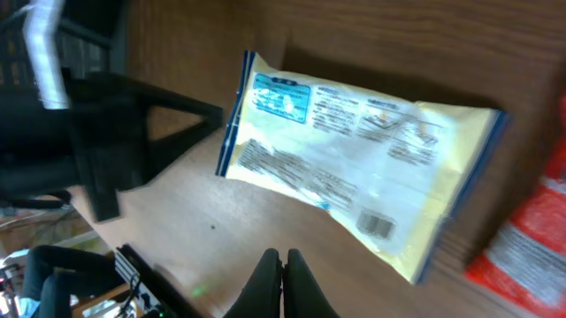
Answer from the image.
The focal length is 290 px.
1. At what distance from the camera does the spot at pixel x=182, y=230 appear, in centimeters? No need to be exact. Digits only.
46
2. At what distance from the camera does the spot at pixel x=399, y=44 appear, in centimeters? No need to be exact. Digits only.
23
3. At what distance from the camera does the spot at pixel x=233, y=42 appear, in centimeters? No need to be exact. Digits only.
33
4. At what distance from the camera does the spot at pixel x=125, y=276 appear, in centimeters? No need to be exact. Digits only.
59
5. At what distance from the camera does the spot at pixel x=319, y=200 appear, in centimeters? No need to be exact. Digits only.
23
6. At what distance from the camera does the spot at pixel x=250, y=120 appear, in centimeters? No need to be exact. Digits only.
29
